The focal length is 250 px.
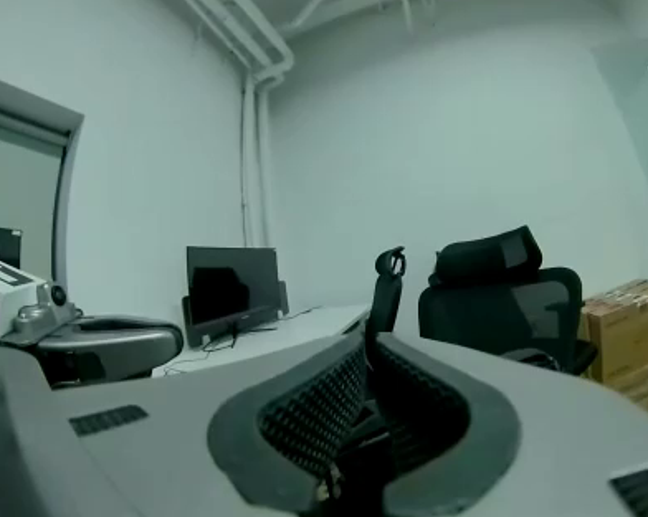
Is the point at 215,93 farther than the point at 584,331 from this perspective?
Yes

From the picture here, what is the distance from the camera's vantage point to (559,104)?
3.847 feet

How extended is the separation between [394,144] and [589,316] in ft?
6.013

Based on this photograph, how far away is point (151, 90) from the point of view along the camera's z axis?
1109 mm

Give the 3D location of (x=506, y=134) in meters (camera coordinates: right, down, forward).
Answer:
(1.350, -0.894, 1.391)

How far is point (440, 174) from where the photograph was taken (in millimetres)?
1608

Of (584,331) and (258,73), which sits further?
(258,73)

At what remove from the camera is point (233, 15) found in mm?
1424

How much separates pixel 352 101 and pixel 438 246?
4.623ft

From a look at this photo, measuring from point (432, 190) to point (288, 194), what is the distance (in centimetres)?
115.3

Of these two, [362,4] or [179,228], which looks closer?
[179,228]

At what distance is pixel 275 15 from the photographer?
1806mm

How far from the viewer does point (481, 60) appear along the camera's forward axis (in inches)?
55.36

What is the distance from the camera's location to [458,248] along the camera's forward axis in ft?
2.698

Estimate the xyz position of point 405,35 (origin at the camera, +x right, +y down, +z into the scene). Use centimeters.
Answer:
(69.2, -206.0, 166.0)

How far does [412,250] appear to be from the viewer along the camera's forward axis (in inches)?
67.46

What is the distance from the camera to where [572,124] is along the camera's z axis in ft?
3.762

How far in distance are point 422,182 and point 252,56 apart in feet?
6.136

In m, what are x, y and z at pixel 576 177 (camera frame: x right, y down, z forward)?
(1.824, -0.519, 1.193)

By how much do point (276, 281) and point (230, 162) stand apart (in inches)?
36.21

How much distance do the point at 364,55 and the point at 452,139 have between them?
1.200 metres
